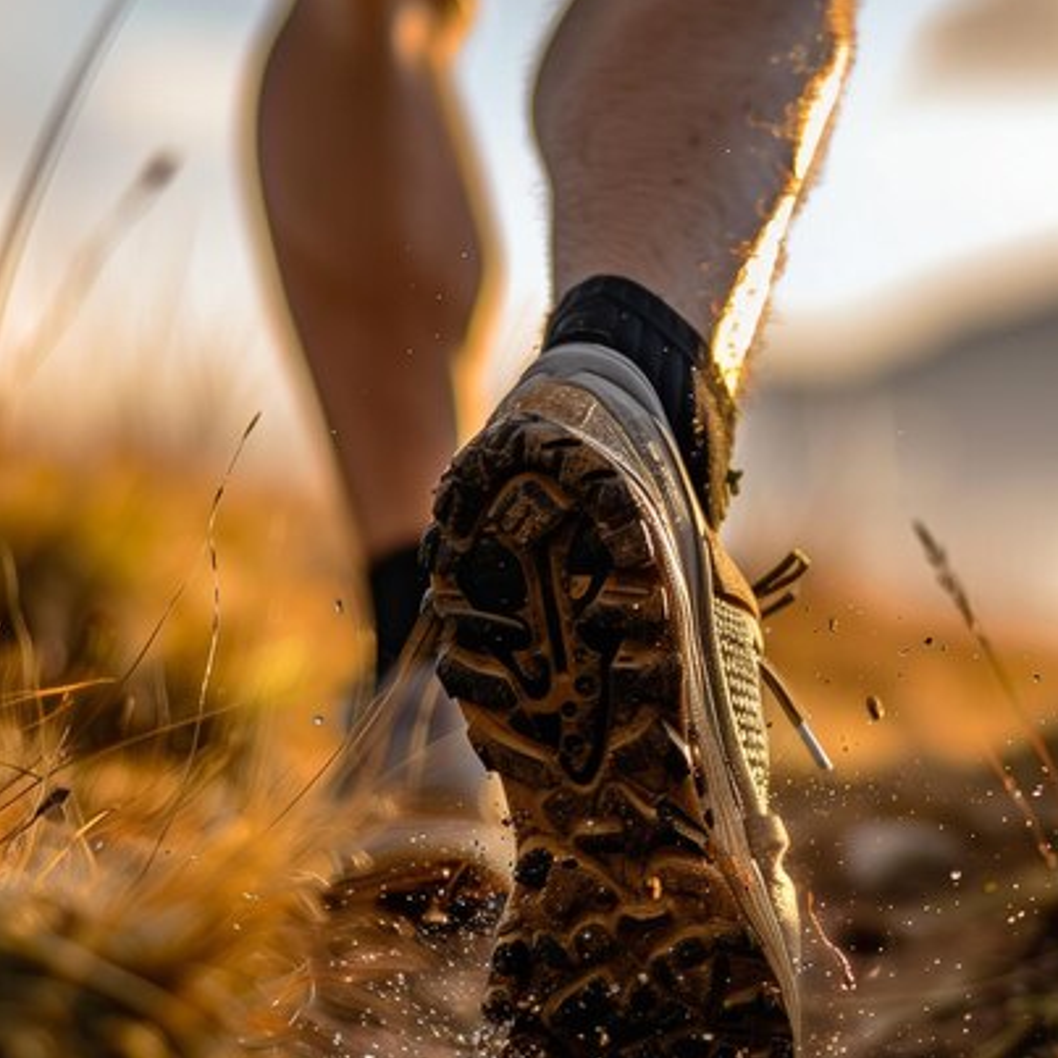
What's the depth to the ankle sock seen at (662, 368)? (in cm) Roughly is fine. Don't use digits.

One hundred eight centimetres.

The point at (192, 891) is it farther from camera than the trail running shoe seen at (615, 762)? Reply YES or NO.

NO.

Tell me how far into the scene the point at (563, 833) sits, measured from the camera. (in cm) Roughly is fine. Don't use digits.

One hundred four centimetres.

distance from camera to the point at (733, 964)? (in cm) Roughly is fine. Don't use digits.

One hundred three centimetres.

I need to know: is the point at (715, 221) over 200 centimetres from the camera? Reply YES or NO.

NO.

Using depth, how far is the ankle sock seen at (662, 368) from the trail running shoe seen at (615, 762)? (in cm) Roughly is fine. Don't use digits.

Fifteen centimetres.

